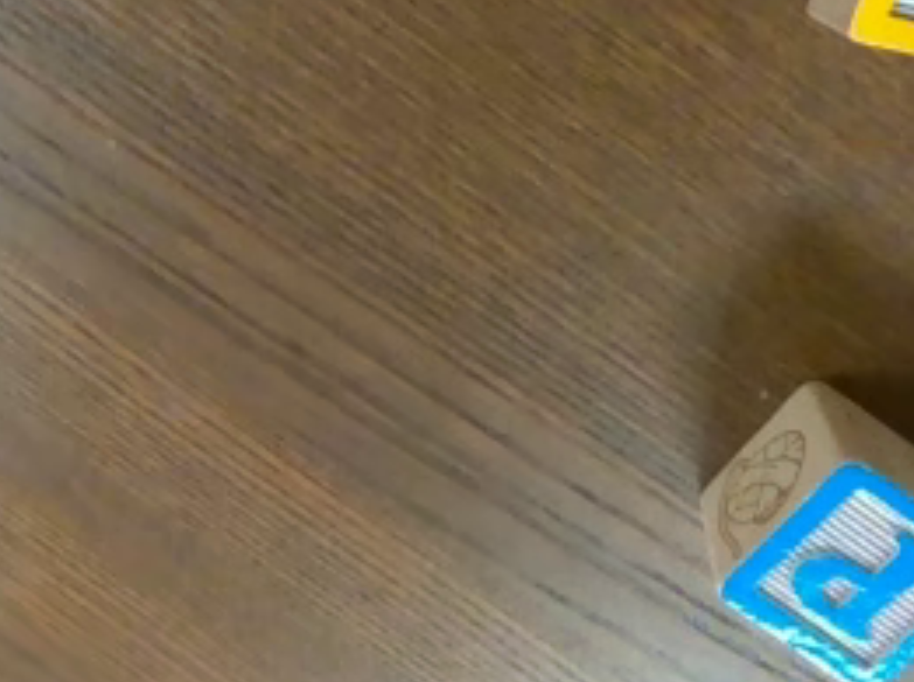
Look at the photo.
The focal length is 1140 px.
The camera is 18.8 cm above the tabletop.
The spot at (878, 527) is 3.1 cm above the tabletop.
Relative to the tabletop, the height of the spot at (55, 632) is 0.0 cm.
